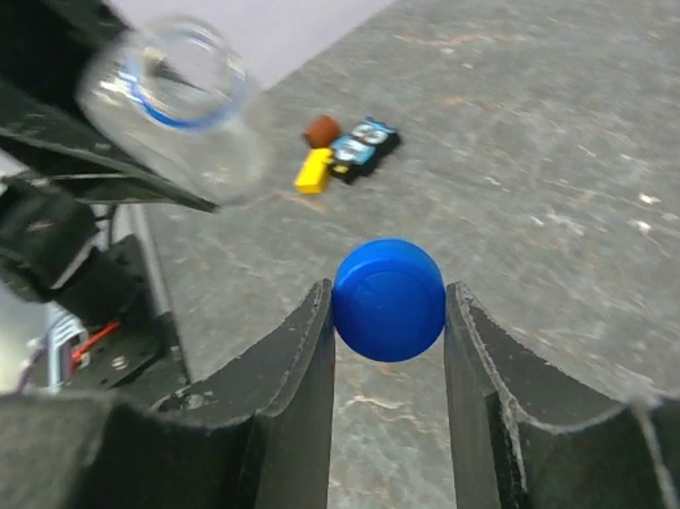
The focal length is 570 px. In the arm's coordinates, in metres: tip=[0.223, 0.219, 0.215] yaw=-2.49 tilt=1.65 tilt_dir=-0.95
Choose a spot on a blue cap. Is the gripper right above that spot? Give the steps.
Blue cap: pixel (387, 292)
Spot straight below the gripper: (392, 291)
Offset right in the picture ≈ 0.003 m
Offset up in the picture ≈ -0.009 m
Picture right, in the arm's axes = (cos(yaw), sin(yaw)) = (cos(-2.49), sin(-2.49)) = (-0.795, -0.606)
Picture up, in the arm's axes = (-sin(yaw), cos(yaw)) = (0.606, -0.795)
Move = offset right * picture right + offset up * picture up = 0.003 * (-0.795, -0.606) + (-0.009) * (0.606, -0.795) = (-0.008, 0.005) m
New position = tip + move = (0.223, 0.219) + (-0.008, 0.005) = (0.215, 0.224) m
Distance to move = sqrt((-0.008)^2 + 0.005^2) = 0.009 m
Lined up (within 0.02 m)? 0.009 < 0.02, so yes
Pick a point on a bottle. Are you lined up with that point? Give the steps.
Bottle: pixel (169, 94)
Spot straight below the gripper: (392, 291)
Offset right in the picture ≈ -0.045 m
Offset up in the picture ≈ 0.045 m
Picture right, in the arm's axes = (cos(yaw), sin(yaw)) = (cos(-2.49), sin(-2.49)) = (-0.795, -0.606)
Picture up, in the arm's axes = (-sin(yaw), cos(yaw)) = (0.606, -0.795)
Move = offset right * picture right + offset up * picture up = -0.045 * (-0.795, -0.606) + 0.045 * (0.606, -0.795) = (0.063, -0.009) m
New position = tip + move = (0.223, 0.219) + (0.063, -0.009) = (0.286, 0.210) m
Distance to move = sqrt(0.063^2 + (-0.009)^2) = 0.064 m
Lined up (within 0.02 m)? 0.064 >= 0.02, so no
